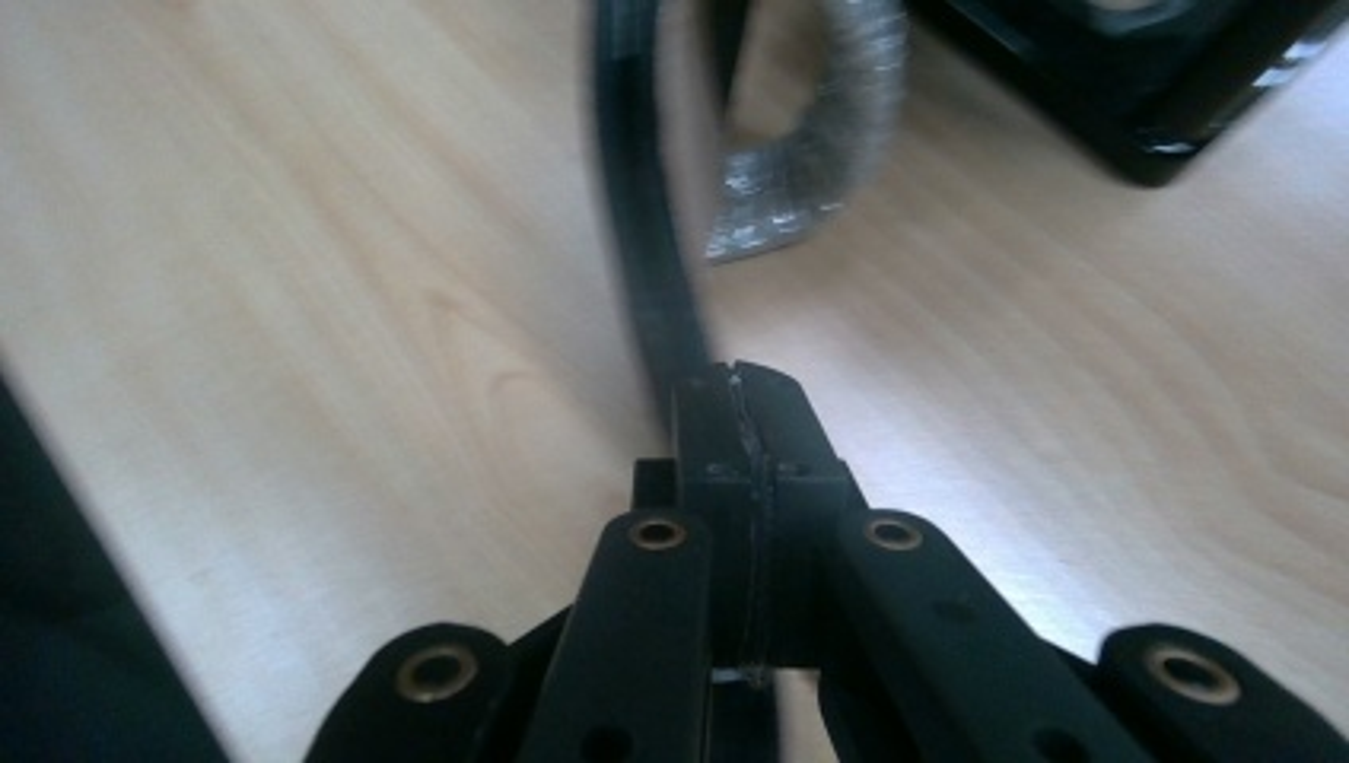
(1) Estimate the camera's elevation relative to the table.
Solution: 168 mm.
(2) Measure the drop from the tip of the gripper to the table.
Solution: 58 mm.
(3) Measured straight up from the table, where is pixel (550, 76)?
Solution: 0 mm.
